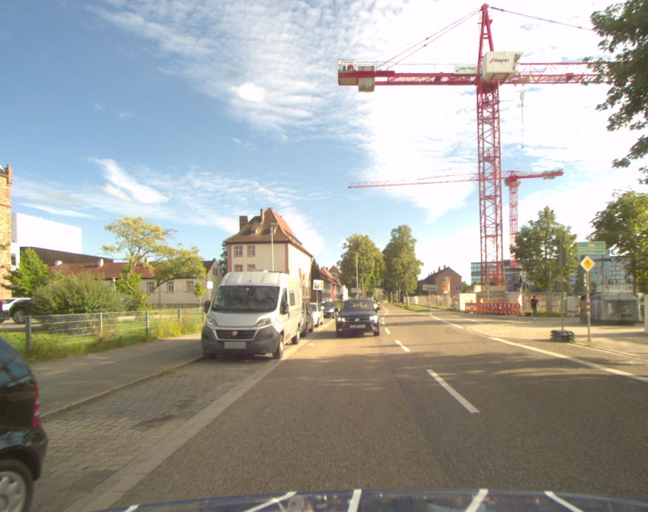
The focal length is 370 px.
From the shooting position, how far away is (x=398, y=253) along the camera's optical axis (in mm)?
75294

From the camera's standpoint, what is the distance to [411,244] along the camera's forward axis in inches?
2741

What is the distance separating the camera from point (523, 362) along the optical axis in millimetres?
8097

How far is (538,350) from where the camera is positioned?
9906mm

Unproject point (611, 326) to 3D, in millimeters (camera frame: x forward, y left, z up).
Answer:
(16402, -13830, -3348)

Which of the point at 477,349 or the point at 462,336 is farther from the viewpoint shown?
the point at 462,336

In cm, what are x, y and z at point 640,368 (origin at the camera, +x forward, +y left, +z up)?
(727, -690, -243)

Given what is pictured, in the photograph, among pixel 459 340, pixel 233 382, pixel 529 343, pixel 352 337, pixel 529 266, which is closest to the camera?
pixel 233 382

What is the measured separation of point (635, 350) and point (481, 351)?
4.44 metres

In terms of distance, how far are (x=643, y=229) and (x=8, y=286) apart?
2262 inches

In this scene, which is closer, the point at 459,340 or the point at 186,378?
the point at 186,378

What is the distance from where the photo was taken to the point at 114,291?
608 inches

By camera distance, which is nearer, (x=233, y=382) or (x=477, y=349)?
(x=233, y=382)

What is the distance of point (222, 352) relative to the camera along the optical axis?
9154 millimetres

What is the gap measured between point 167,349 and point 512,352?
36.1 ft

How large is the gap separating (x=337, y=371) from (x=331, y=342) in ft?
19.8

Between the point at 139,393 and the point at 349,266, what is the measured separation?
57.5 metres

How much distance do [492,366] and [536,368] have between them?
913mm

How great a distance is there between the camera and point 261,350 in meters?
9.14

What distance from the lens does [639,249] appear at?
20.0 meters

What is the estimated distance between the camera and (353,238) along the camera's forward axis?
63.2 meters

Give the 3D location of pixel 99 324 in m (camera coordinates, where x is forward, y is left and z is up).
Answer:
(13.79, 7.87, -2.50)

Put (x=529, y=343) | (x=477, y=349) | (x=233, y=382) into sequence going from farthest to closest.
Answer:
(x=529, y=343) → (x=477, y=349) → (x=233, y=382)
